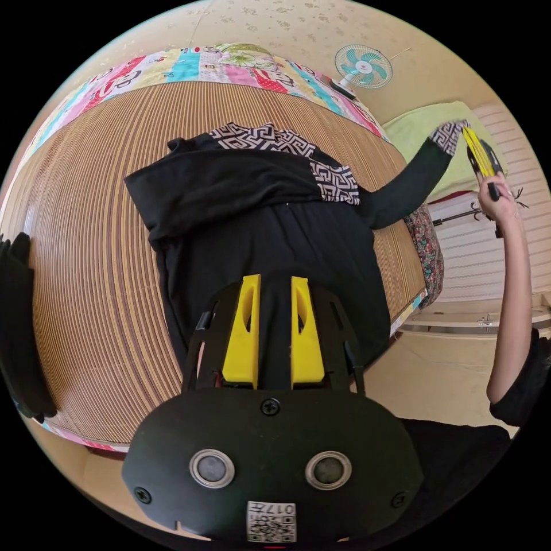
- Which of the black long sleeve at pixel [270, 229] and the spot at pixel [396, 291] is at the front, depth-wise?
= black long sleeve at pixel [270, 229]
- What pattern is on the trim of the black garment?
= The trim has a black and white geometric pattern of maze-like lines.
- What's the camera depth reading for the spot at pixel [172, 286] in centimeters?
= 17.6
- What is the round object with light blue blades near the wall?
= An electric fan
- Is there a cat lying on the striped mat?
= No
